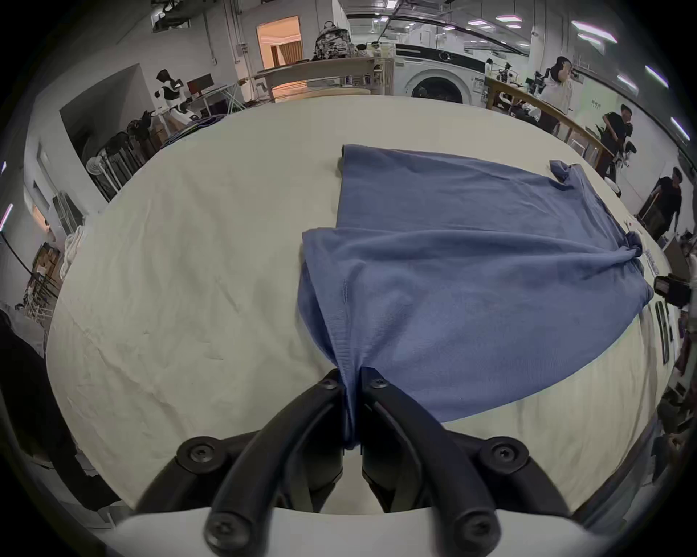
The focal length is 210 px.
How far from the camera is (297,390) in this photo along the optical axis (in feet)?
0.45

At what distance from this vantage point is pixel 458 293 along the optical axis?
0.18 metres

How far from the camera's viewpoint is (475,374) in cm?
14.9

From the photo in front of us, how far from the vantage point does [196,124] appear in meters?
0.51

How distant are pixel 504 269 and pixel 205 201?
395mm

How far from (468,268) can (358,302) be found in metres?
0.12

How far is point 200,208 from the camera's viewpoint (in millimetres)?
233

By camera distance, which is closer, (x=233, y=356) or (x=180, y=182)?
(x=233, y=356)

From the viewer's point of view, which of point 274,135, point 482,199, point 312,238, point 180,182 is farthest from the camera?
point 274,135

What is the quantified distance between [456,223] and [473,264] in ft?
0.18

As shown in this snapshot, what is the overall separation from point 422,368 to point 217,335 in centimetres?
17.4

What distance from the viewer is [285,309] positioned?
161 mm

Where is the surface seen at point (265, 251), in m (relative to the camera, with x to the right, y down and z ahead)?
(-0.080, -0.026, 0.188)

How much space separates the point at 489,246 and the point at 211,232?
0.32 metres

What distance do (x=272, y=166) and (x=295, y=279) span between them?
0.687 ft

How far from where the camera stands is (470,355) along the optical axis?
154mm

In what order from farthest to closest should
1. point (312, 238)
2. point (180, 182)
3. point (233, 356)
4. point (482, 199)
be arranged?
point (180, 182), point (482, 199), point (312, 238), point (233, 356)

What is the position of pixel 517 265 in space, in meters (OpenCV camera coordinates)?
(0.191, -0.015, 0.184)

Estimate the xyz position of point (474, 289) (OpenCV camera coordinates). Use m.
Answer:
(0.124, 0.011, 0.180)

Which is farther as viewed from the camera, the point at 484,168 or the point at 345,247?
the point at 484,168

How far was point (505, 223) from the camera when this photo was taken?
0.21 metres

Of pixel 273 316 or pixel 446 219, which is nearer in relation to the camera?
pixel 273 316

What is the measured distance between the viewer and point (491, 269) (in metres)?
0.19
